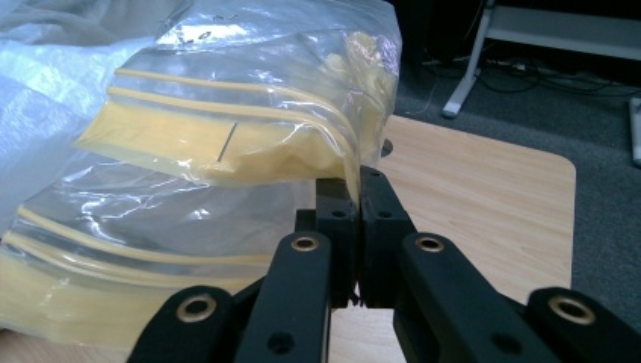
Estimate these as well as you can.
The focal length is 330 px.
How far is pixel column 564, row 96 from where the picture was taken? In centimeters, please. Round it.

159 cm

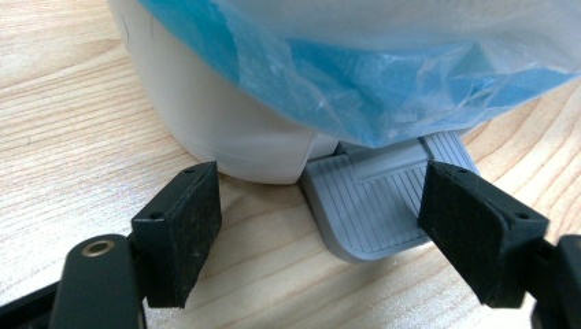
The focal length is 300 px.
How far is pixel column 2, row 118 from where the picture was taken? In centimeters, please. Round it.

11 cm

